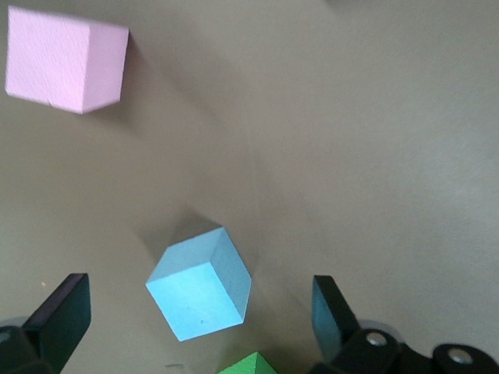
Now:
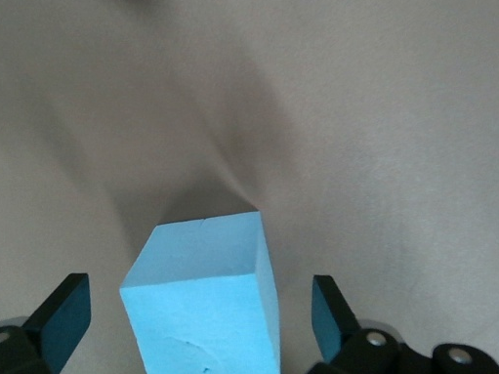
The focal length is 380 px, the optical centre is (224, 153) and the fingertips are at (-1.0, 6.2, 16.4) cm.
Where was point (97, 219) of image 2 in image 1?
[132, 250]
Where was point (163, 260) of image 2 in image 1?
[168, 265]
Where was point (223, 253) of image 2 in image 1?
[198, 255]
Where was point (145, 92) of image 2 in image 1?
[142, 173]
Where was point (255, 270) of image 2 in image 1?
[211, 260]
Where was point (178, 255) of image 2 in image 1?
[175, 260]
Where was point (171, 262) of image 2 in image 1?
[172, 265]
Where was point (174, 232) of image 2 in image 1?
[176, 249]
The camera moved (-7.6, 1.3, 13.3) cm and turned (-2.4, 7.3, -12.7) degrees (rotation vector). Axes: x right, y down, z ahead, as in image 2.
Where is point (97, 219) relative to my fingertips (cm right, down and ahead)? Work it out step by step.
Match in image 1: (132, 250)
Lens distortion: small
Without the rotation = (132, 250) rotated by (2.4, -7.3, 12.7) degrees = (62, 208)
Shift in x = 62 - 97 = -35 px
Pixels from centre = 62 - 224 = -162 px
Depth = (focal length × move right - pixels from centre × move ahead) / shift = (380 × (-7.6) - (-162) × 13.3) / (-35) = (-2888 - (-2154.6)) / (-35) = -733.4 / (-35) = 21.0 cm
Right of the camera = (x - centre x) × depth / focal length = (97 - 224) × 21.0 / 380 = -7.0 cm
Down from the camera = (y - centre y) × depth / focal length = (219 - 153) × 21.0 / 380 = 3.6 cm
Offset = (right, down, depth) - fingertips = (-7.0, 3.6, 21.0) - (-1.0, 6.2, 16.4) = (-6.0, -2.6, 4.6) cm
Between the fingers? no
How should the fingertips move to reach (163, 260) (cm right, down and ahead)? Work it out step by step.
Match in image 1: (168, 265)
Lens distortion: small
Without the rotation = (168, 265) rotated by (2.4, -7.3, 12.7) degrees = (96, 231)
Shift in x = 96 - 163 = -67 px
Pixels from centre = 96 - 224 = -128 px
Depth = (focal length × move right - pixels from centre × move ahead) / shift = (380 × (-7.6) - (-128) × 13.3) / (-67) = (-2888 - (-1702.4)) / (-67) = -1185.6 / (-67) = 17.7 cm
Right of the camera = (x - centre x) × depth / focal length = (163 - 224) × 17.7 / 380 = -2.8 cm
Down from the camera = (y - centre y) × depth / focal length = (260 - 153) × 17.7 / 380 = 5.0 cm
Offset = (right, down, depth) - fingertips = (-2.8, 5.0, 17.7) - (-1.0, 6.2, 16.4) = (-1.8, -1.2, 1.3) cm
Between the fingers? maybe
